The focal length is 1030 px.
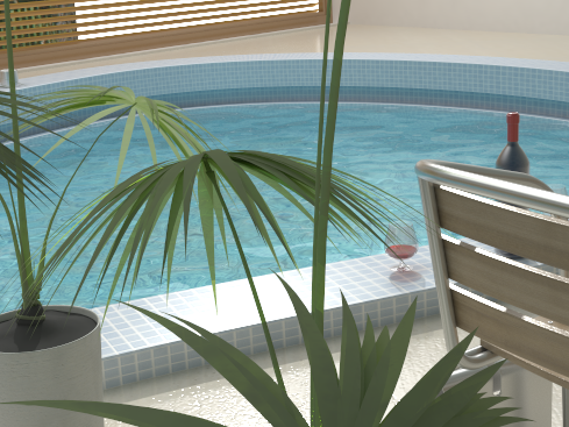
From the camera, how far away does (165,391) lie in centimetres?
251

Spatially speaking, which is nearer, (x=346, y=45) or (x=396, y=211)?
(x=396, y=211)

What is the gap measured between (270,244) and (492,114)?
588 cm

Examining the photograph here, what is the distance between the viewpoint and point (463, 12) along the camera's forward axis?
32.4 feet

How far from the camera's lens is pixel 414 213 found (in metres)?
4.79

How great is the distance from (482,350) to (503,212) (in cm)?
39

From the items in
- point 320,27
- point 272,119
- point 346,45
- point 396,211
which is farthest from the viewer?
point 320,27

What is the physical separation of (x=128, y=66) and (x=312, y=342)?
23.0 ft

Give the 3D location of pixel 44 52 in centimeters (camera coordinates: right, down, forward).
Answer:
(-193, -130, 852)

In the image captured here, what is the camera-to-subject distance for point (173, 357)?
2600mm

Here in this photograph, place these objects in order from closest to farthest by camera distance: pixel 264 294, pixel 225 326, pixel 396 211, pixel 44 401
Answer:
pixel 44 401 → pixel 225 326 → pixel 264 294 → pixel 396 211

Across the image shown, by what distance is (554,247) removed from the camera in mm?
1411

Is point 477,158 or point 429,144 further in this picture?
point 429,144

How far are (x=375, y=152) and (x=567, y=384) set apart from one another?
176 inches

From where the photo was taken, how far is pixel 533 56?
7923mm

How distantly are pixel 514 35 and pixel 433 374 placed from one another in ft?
29.4

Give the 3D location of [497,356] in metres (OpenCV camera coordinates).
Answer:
(0.37, 0.25, 1.76)

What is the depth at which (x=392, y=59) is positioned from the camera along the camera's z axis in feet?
24.5

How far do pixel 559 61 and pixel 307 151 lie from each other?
2.53m

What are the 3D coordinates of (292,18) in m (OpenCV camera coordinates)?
(0.09, -2.00, 10.58)

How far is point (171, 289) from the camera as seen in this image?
13.0 feet

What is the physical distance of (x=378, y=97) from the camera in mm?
7699

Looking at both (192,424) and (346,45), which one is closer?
(192,424)
